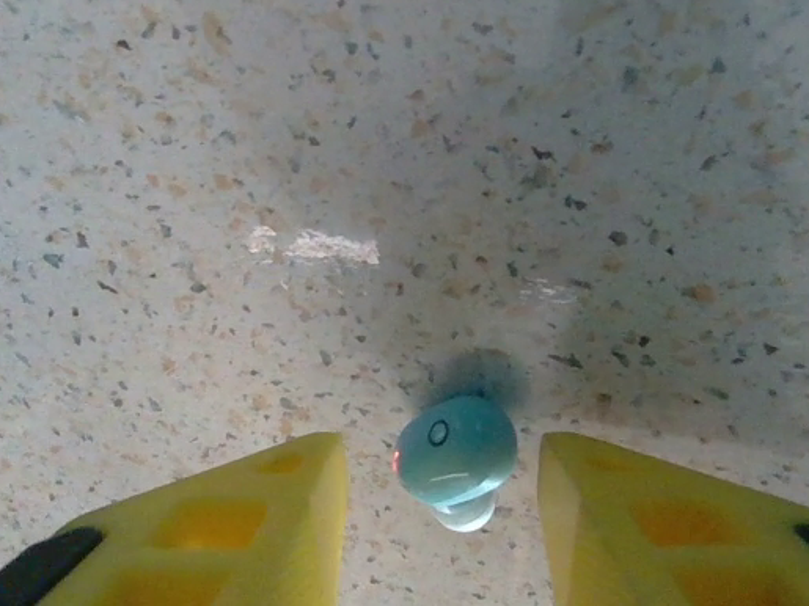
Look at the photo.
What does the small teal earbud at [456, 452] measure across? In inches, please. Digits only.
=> 0.8
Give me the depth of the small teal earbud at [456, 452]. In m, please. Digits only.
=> 0.095
